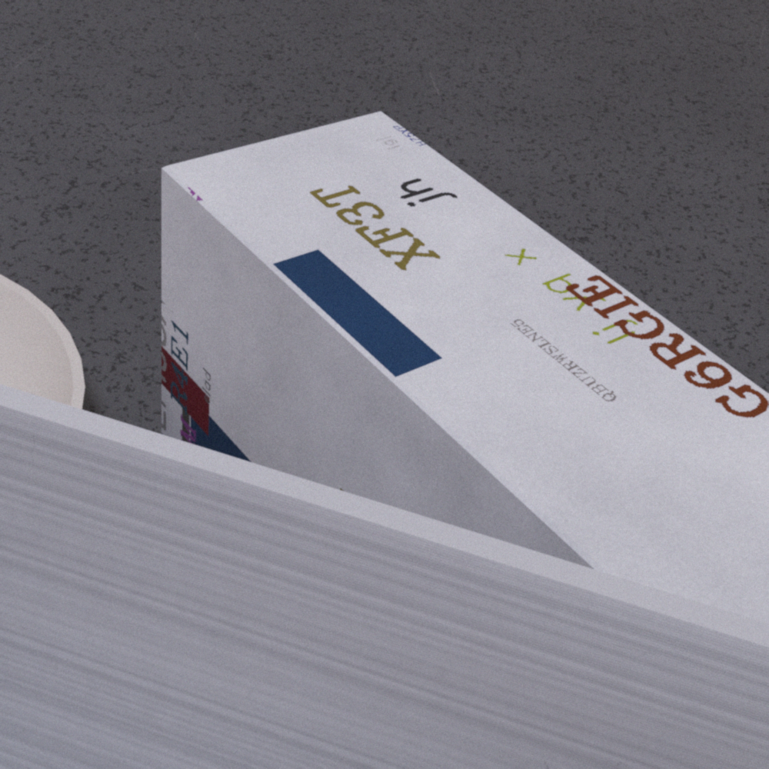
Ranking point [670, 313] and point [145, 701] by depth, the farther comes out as point [670, 313].
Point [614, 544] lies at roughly 216 mm from the camera.
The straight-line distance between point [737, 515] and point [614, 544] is 26 mm.
